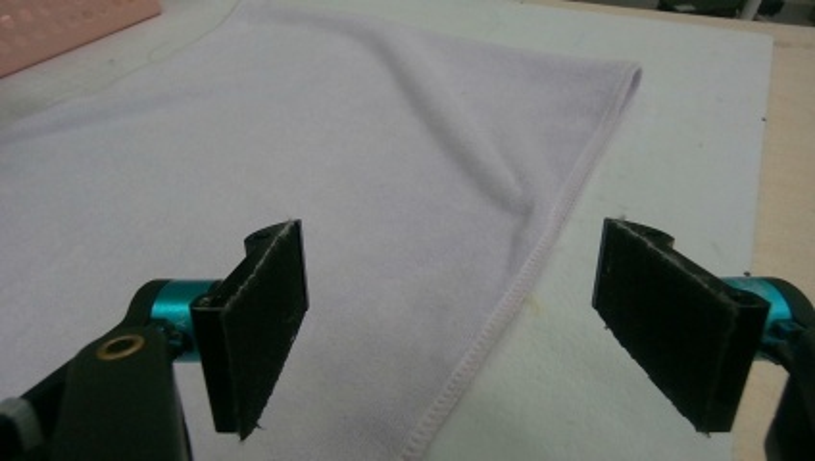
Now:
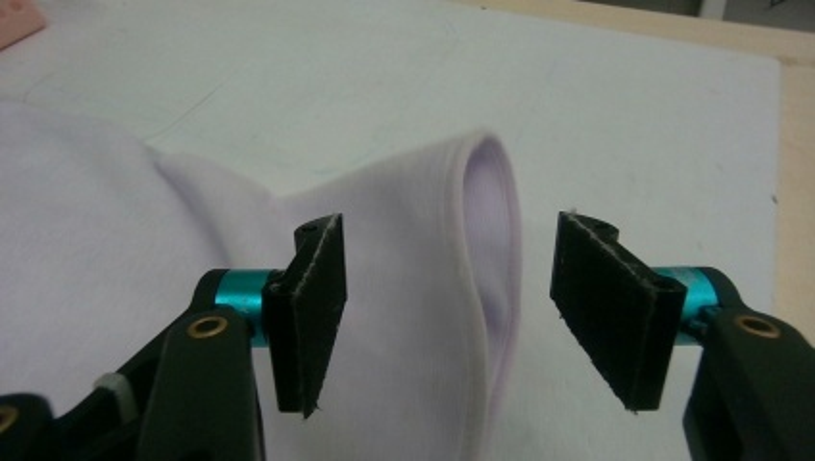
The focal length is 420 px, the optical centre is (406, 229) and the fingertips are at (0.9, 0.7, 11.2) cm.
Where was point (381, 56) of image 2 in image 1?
[438, 31]
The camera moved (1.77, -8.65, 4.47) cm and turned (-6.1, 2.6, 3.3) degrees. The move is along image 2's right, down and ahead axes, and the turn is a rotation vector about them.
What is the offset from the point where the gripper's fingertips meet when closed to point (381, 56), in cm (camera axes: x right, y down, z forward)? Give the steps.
In image 1: (438, 31)
Lens distortion: small
Corrected for the turn = (438, 31) rotated by (6.1, -2.6, -3.3) degrees = (407, -27)
Disparity in y = -27 - 56 = -83 px
Pixels from centre = -27 - 229 = -256 px
Depth = (focal length × move down - pixels from centre × move ahead) / disparity = (420 × (-8.65) - (-256) × 4.47) / (-83) = (-3633 - (-1144.32)) / (-83) = -2488.68 / (-83) = 30.0 cm
Right of the camera = (x - centre x) × depth / focal length = (381 - 406) × 30.0 / 420 = -1.8 cm
Down from the camera = (y - centre y) × depth / focal length = (56 - 229) × 30.0 / 420 = -12.4 cm
From the fingertips = (right, down, depth) - fingertips = (-1.8, -12.4, 30.0) - (0.9, 0.7, 11.2) = (-2.7, -13.1, 18.8) cm
Is that point where the fingertips would close? no
